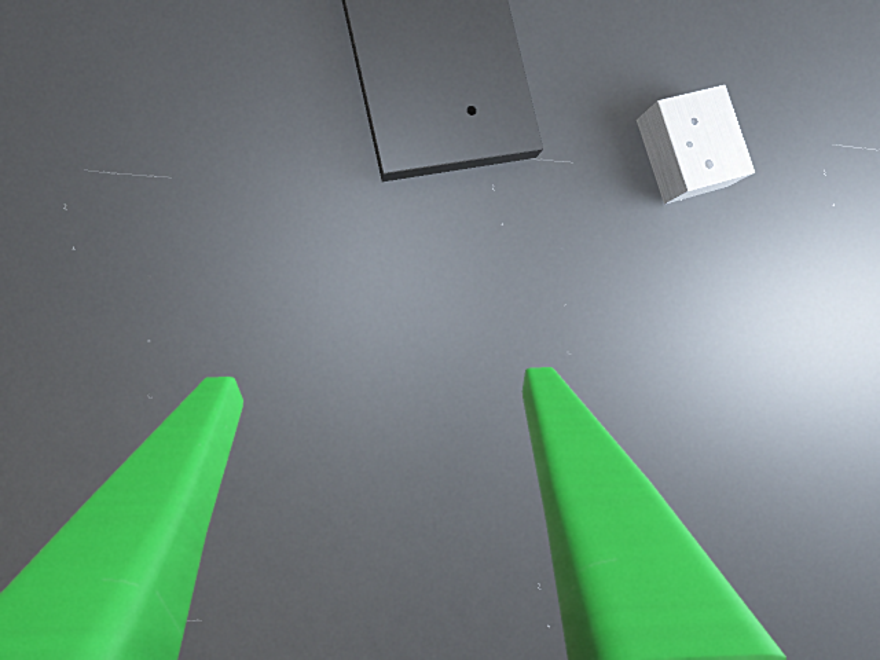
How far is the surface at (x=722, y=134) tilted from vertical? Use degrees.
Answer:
90 deg
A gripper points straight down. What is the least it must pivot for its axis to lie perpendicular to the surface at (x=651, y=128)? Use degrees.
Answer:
90 deg
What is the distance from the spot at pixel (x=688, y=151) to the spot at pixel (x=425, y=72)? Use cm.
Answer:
17.8cm
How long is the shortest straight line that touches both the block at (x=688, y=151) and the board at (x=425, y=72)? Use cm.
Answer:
8.0cm
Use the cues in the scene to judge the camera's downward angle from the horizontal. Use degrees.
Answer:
79 deg
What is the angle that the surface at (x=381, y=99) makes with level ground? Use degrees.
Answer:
0 deg
